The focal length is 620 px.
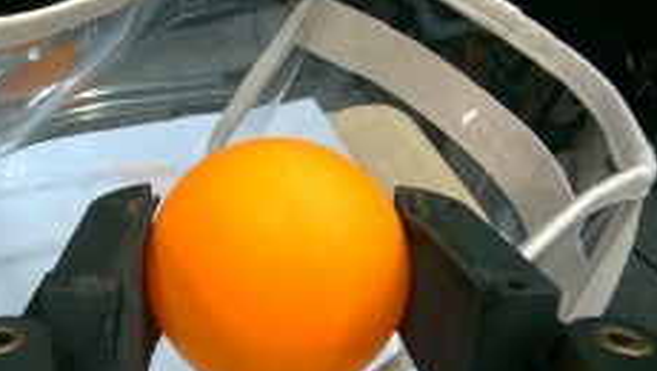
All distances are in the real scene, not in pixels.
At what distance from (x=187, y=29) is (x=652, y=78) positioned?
170.8 centimetres

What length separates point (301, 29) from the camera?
0.915ft

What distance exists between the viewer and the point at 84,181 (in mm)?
364

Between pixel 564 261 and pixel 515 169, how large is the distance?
0.210 ft

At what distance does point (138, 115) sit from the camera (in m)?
0.41

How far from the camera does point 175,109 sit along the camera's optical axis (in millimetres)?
425

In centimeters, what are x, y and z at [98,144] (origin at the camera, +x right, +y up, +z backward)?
(-15.0, 2.7, -38.6)

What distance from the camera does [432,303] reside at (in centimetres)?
8.9

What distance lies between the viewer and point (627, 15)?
4.736 ft

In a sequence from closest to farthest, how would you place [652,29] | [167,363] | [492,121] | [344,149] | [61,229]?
1. [492,121]
2. [167,363]
3. [61,229]
4. [344,149]
5. [652,29]

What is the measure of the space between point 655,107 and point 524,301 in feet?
6.20

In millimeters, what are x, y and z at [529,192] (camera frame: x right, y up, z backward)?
(79, -3, -268)

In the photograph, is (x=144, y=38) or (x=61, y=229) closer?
(x=144, y=38)

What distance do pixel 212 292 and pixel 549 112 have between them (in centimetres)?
20.9

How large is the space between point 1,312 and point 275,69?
18.6 centimetres

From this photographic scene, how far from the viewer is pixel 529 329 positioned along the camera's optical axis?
7.7 centimetres

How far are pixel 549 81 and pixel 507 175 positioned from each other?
42 millimetres

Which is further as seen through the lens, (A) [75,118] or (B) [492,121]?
(A) [75,118]

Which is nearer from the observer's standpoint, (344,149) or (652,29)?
(344,149)

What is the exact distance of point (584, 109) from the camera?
0.25 meters

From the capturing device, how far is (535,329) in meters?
0.08

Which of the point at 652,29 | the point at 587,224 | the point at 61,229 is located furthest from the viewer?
the point at 652,29

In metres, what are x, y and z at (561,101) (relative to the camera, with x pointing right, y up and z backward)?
(0.087, 0.032, -0.256)
